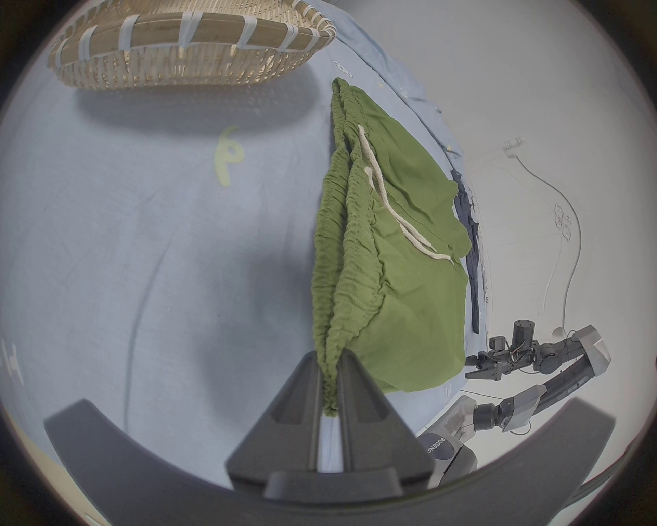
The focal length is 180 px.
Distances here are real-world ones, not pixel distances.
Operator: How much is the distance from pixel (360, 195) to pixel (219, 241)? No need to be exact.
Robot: That's roughly 4 in.
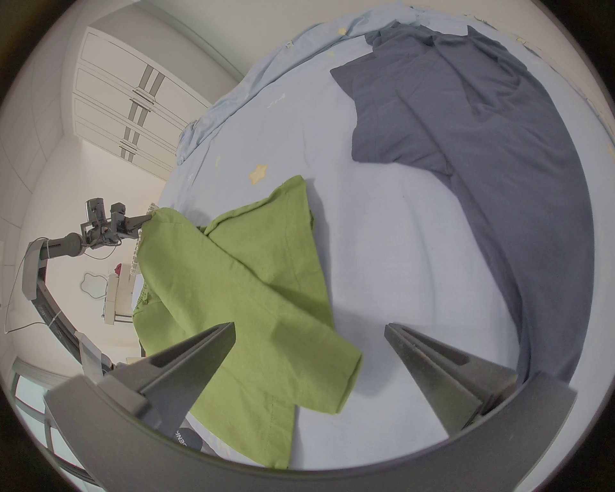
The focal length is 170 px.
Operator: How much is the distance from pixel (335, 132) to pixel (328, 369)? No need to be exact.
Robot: That's roughly 9 in.
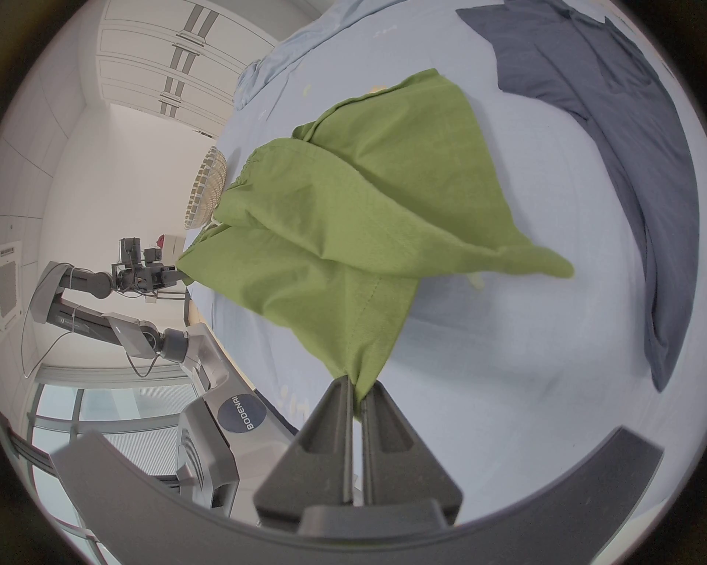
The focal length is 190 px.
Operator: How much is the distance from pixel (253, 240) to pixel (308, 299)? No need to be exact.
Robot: That's roughly 5 in.
